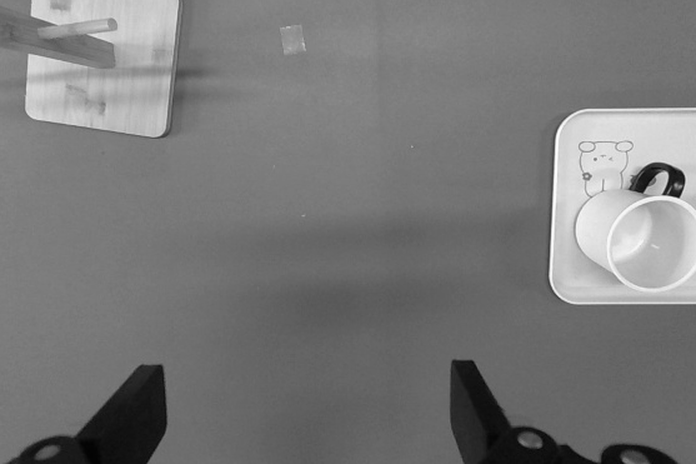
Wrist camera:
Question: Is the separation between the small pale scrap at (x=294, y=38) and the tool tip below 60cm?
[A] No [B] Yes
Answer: B

